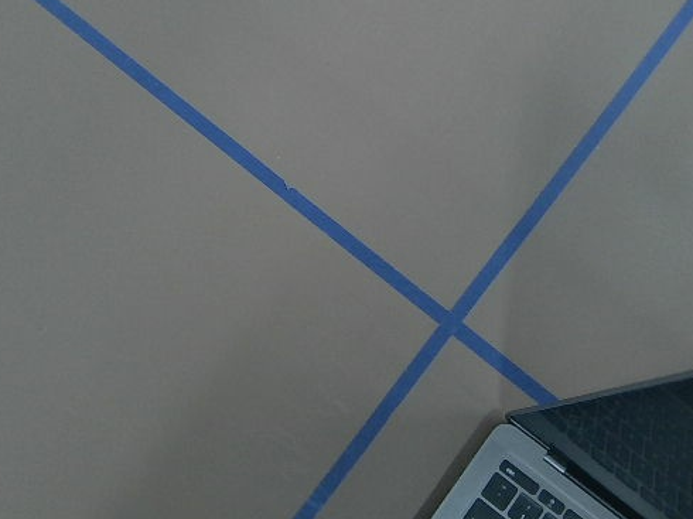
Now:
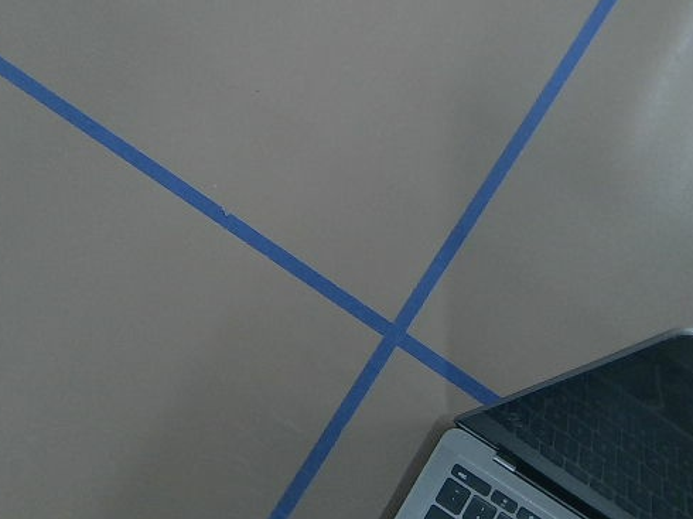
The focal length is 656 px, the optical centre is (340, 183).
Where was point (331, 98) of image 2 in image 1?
[403, 76]
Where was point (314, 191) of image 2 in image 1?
[379, 171]
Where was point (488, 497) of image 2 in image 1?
[535, 495]
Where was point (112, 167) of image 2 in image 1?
[177, 131]
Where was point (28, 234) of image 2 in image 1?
[91, 192]
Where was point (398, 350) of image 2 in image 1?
[453, 339]
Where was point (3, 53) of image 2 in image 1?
[75, 7]
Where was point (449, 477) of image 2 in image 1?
[496, 472]
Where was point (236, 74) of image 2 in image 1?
[308, 45]
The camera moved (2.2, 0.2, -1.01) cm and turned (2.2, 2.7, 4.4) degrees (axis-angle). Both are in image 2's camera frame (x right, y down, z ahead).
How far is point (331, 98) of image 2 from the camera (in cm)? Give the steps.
In image 1: (403, 76)
Lens distortion: small
Without the rotation = (403, 76) rotated by (-2.2, -2.7, -4.4) degrees = (364, 99)
Disparity in x = 364 - 331 = 33 px
Pixels from centre = 364 - 340 = 24 px
Depth = (focal length * move right - pixels from centre * move ahead) / disparity = (656 * 2.2 - 24 * (-1.01)) / 33 = (1443.2 - (-24.24)) / 33 = 1467.44 / 33 = 44.5 cm
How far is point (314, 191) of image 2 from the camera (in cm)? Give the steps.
In image 1: (379, 171)
Lens distortion: small
Without the rotation = (379, 171) rotated by (-2.2, -2.7, -4.4) degrees = (348, 194)
Disparity in x = 348 - 314 = 34 px
Pixels from centre = 348 - 340 = 8 px
Depth = (focal length * move right - pixels from centre * move ahead) / disparity = (656 * 2.2 - 8 * (-1.01)) / 34 = (1443.2 - (-8.08)) / 34 = 1451.28 / 34 = 42.7 cm
